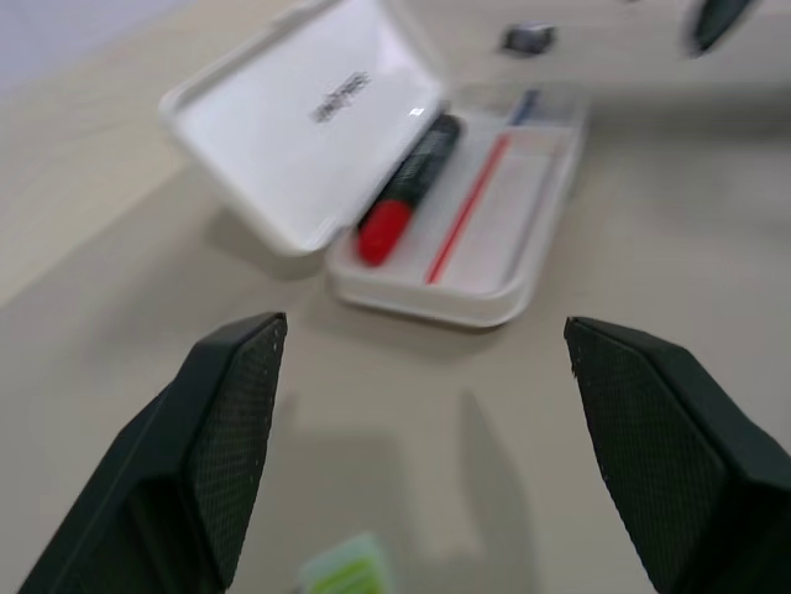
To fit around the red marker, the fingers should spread two centimetres.
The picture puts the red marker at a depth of twenty-three centimetres.
